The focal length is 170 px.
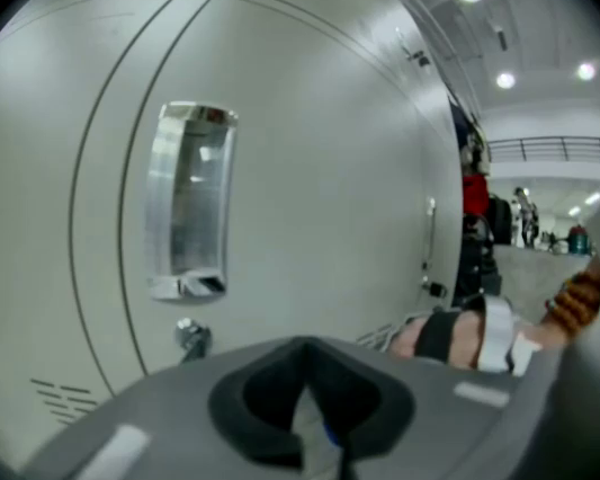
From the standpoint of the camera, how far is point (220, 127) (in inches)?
3.18

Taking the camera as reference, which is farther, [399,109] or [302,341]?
[399,109]

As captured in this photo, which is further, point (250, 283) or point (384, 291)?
point (384, 291)

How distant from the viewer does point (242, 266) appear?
93 mm

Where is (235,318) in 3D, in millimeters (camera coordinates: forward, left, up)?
(91, 38, -46)

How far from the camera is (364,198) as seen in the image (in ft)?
0.454

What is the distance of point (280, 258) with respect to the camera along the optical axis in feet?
0.341

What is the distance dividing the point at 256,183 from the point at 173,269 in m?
0.064

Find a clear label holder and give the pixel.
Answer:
(191, 202)

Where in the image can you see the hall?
(521, 215)

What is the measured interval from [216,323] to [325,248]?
86 millimetres

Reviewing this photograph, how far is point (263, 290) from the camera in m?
0.099

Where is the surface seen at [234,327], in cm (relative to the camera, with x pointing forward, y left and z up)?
(9.1, 4.0, -5.2)

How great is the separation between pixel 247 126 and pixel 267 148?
0.018 metres

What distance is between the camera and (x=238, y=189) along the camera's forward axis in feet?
0.293

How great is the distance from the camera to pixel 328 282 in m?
0.124

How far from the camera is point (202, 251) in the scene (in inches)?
3.20

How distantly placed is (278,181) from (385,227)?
11.4 cm

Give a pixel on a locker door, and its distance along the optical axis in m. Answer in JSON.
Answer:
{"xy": [313, 157], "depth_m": 0.112}

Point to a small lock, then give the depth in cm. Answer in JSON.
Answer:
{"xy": [191, 335], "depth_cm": 7.7}

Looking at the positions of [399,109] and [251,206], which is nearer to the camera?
[251,206]
